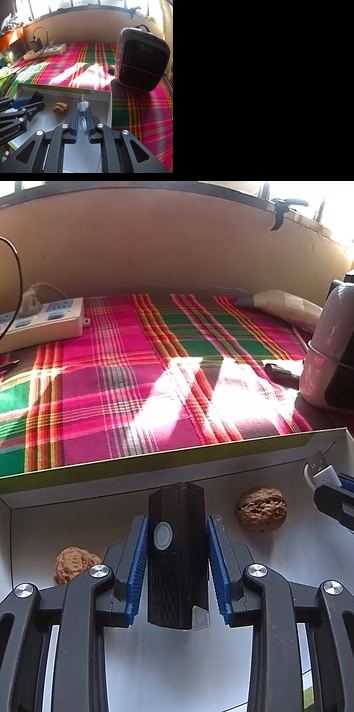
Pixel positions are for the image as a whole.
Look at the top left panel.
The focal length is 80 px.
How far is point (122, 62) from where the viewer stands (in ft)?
0.461

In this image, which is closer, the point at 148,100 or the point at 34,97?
the point at 34,97

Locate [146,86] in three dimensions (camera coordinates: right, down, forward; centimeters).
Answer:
(13.2, -0.2, 14.5)

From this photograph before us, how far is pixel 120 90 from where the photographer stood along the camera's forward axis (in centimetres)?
17.9

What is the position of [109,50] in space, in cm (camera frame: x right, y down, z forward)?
(10.2, -15.8, 32.4)

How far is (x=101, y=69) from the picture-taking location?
0.231 m

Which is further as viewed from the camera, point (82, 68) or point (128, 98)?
point (82, 68)

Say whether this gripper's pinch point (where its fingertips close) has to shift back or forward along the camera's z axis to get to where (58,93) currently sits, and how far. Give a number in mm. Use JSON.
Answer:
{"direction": "forward", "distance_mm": 36}

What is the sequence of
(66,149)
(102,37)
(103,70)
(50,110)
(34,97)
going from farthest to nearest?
(102,37) > (103,70) > (50,110) > (34,97) > (66,149)

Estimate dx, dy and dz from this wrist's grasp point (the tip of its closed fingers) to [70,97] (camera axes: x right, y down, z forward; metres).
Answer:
(-0.026, -0.018, 0.040)

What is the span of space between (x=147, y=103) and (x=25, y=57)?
55.5 cm

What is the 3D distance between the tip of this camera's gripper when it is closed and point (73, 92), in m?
0.043

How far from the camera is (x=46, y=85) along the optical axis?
0.509 ft

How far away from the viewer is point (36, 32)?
0.377 metres

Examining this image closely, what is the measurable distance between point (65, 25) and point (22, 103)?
1.455ft

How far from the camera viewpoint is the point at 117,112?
145 millimetres

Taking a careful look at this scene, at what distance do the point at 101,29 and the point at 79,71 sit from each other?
300mm

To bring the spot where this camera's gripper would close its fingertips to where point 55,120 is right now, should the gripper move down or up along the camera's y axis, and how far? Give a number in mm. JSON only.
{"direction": "down", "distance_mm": 24}

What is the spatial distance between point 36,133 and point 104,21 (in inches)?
18.80

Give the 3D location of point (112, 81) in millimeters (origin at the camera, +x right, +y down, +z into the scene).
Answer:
(66, -13, 198)

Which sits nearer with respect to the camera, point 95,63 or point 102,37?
point 95,63

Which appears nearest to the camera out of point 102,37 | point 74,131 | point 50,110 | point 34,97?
point 74,131

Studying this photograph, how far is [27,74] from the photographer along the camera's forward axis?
0.253 metres

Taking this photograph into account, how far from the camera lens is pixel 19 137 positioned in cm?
10.7

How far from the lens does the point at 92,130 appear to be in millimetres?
69

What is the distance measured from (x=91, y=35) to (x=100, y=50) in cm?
13.9
